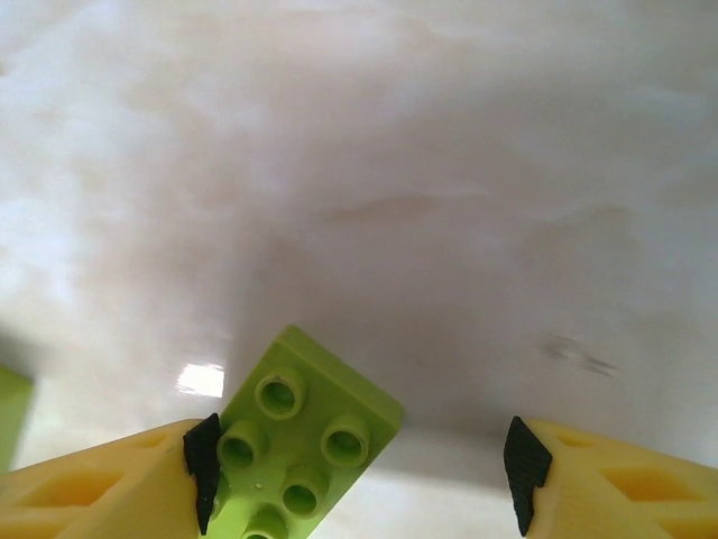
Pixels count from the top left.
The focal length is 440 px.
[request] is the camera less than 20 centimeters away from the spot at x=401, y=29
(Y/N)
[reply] Y.
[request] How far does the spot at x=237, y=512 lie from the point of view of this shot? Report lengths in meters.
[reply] 0.096
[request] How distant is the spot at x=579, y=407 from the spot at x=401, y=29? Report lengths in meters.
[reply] 0.084
